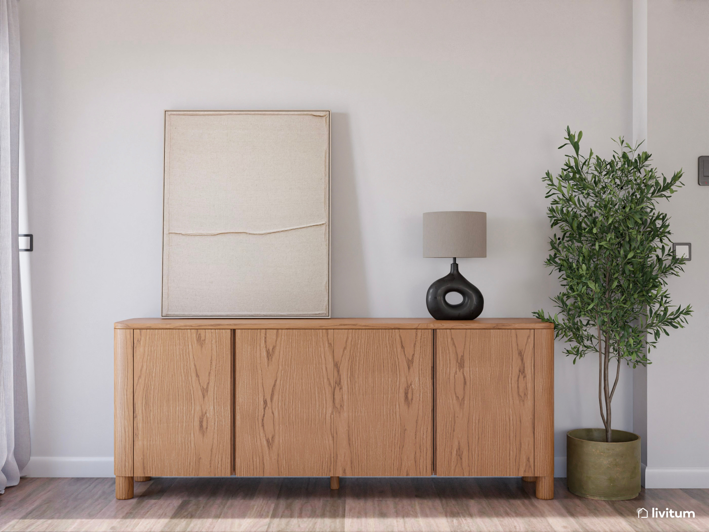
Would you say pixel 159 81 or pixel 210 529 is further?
pixel 159 81

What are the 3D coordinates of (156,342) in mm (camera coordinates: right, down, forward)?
(-951, 367, 2400)

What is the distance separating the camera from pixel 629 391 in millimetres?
2787

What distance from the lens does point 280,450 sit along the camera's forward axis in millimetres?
2398

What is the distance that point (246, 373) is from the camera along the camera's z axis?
241cm

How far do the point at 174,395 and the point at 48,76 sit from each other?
192cm

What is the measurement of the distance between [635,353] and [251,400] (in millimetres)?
1883

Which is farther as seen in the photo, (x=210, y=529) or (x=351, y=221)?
(x=351, y=221)

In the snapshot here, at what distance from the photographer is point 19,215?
110 inches

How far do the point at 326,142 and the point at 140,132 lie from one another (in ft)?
3.45

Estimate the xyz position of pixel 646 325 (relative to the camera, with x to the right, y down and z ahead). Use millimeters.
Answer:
(1461, 296, 2502)

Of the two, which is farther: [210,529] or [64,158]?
[64,158]

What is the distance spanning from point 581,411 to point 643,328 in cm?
57

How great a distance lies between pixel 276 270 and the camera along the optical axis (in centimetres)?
269

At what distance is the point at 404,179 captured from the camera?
2.80 m

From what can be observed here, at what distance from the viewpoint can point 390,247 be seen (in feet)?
9.18

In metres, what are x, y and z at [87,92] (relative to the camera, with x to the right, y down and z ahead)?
(-1.49, -0.97, 2.80)

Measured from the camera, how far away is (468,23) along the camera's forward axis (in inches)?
110

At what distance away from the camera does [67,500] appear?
2451 millimetres

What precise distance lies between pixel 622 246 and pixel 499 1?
1511mm

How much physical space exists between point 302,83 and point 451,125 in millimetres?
864
